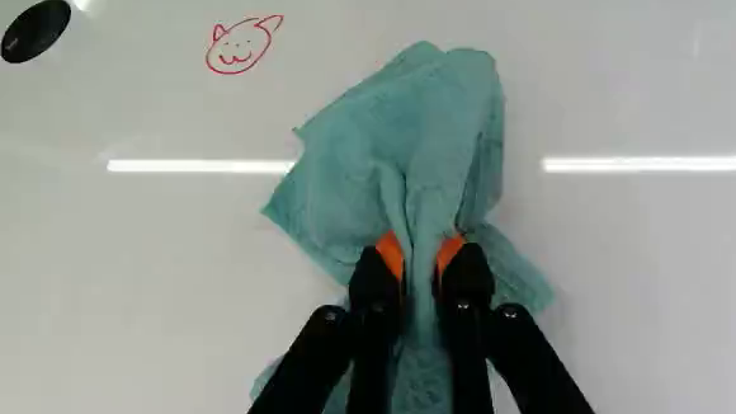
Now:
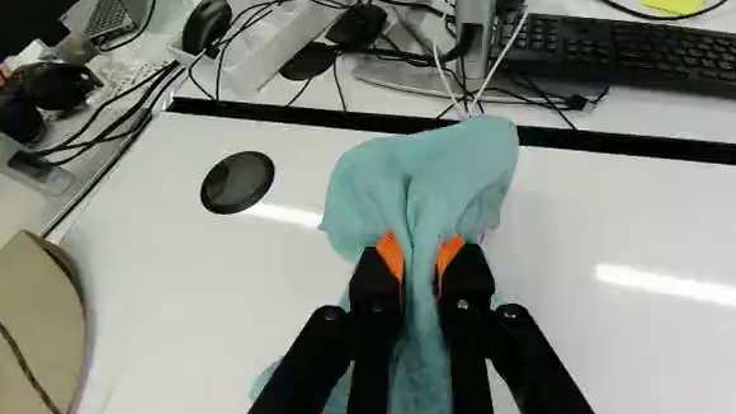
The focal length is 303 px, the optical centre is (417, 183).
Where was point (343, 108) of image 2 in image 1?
out of view
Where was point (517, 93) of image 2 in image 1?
out of view
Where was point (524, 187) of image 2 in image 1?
out of view
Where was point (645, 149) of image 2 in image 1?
out of view
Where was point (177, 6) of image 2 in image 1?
out of view
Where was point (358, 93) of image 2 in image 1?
out of view
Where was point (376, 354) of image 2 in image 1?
on the gripper
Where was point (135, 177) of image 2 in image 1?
out of view
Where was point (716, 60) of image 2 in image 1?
out of view
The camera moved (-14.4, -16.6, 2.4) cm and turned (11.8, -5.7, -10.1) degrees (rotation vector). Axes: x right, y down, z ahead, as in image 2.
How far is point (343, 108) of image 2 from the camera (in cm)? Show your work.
Match in image 1: out of view, so can't triangulate
Depth ≈ 41.3 cm
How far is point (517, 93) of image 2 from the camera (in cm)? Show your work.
Match in image 1: out of view, so can't triangulate
Depth ≈ 38.5 cm
